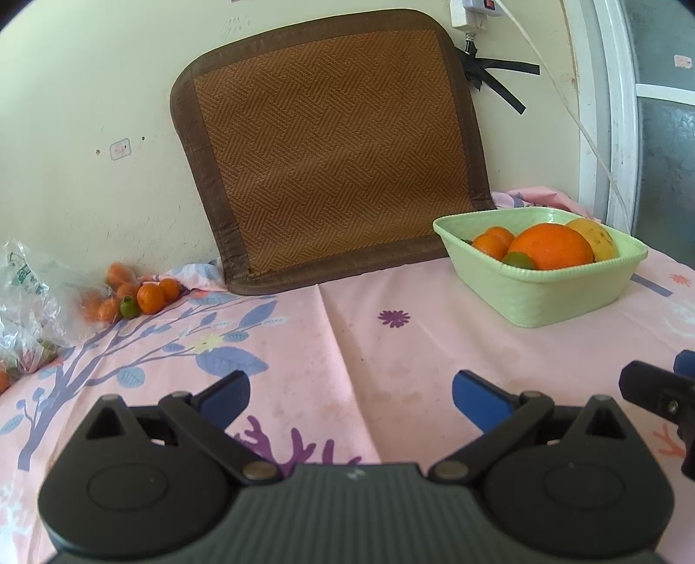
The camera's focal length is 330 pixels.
Query: Report the depth value at the surface at (403, 407). A rough figure will do. Don't use digits.
Result: Seventeen centimetres.
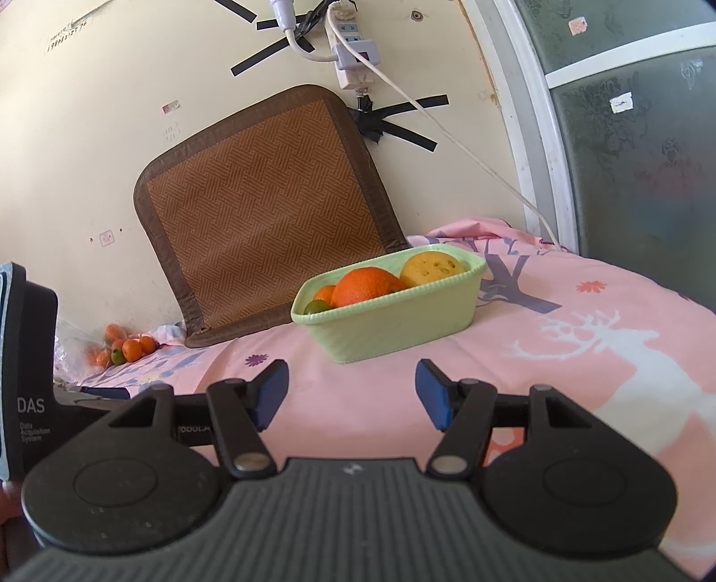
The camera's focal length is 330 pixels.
Query: Report the depth value at the surface at (120, 302). A rough figure will do. Don't use digits.
Result: Fifty-one centimetres.
